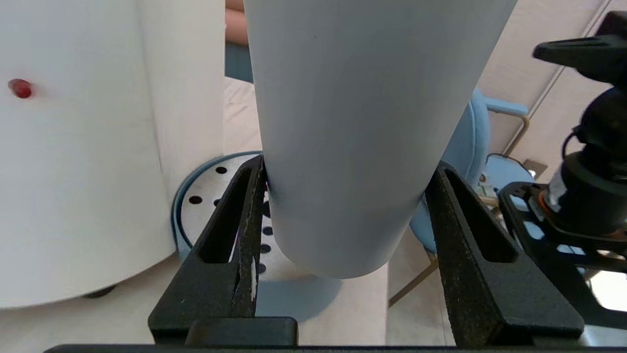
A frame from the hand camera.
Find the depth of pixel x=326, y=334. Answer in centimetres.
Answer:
21.2 centimeters
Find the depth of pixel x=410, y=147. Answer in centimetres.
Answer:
9.3 centimeters
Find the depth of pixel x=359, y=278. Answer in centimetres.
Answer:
25.0 centimeters
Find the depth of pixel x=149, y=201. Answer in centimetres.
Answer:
20.0 centimeters
